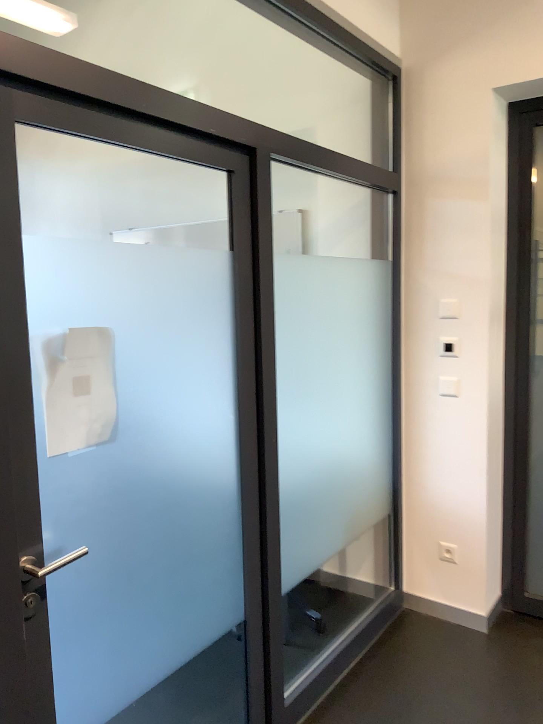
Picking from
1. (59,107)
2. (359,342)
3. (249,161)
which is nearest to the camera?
(59,107)

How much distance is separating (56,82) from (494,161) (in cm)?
201

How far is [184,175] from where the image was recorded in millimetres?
3625

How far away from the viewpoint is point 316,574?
309 centimetres

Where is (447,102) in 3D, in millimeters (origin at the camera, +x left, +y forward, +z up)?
(-789, 2697, 1127)

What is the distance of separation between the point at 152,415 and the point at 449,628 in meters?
2.02

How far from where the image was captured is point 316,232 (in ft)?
10.4

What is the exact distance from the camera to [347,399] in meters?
2.58

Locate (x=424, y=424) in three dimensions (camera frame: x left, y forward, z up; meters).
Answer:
(-0.74, 2.91, -0.34)

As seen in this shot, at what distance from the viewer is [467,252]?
8.89 ft

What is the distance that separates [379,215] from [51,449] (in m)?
2.04

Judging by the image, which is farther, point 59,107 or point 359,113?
point 359,113

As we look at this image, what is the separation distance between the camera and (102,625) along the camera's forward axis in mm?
1519

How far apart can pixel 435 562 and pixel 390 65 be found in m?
2.36

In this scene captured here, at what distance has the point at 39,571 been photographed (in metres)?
1.30

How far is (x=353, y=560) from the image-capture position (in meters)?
3.15

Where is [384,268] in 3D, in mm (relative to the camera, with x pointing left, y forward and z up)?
(-560, 2957, 418)

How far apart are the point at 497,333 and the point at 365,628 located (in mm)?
1458

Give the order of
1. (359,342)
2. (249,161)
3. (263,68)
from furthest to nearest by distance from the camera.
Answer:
(263,68) > (359,342) > (249,161)

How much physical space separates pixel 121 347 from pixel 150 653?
33.4 inches

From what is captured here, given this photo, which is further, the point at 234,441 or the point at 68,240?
the point at 234,441

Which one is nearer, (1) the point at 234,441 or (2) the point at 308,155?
(1) the point at 234,441

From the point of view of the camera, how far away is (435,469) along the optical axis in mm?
2893
